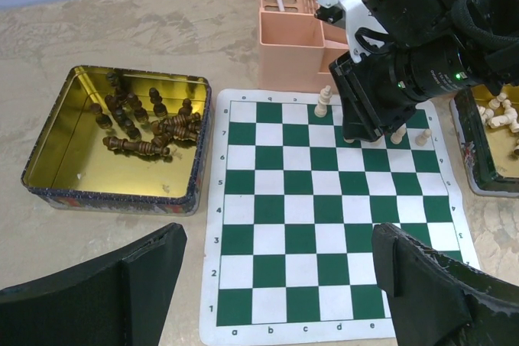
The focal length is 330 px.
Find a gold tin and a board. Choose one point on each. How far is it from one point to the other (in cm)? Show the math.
Gold tin: at (82, 176), depth ≈ 39.2 cm
Board: at (305, 187), depth ≈ 42.3 cm
Difference across the image ≈ 27.0 cm
Depth difference = 42.3 - 39.2 = 3.1 cm
Total distance = √(difference across the image² + depth difference²) = √(27.0² + 3.1²) = 27.2 cm
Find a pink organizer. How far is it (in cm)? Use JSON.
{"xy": [316, 43], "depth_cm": 45.2}
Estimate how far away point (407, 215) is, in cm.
42.5
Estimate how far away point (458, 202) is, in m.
0.44
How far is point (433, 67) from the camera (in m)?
0.27
